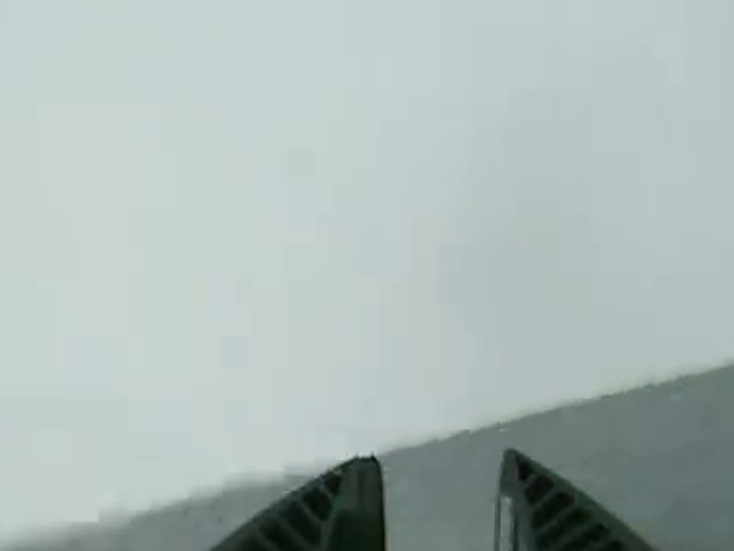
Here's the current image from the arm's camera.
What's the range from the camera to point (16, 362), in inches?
About 17.9 in
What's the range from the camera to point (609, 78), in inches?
About 15.3 in
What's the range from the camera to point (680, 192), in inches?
About 16.9 in
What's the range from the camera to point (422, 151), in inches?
About 15.7 in
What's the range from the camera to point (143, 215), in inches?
About 16.0 in
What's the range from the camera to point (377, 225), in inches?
About 16.5 in
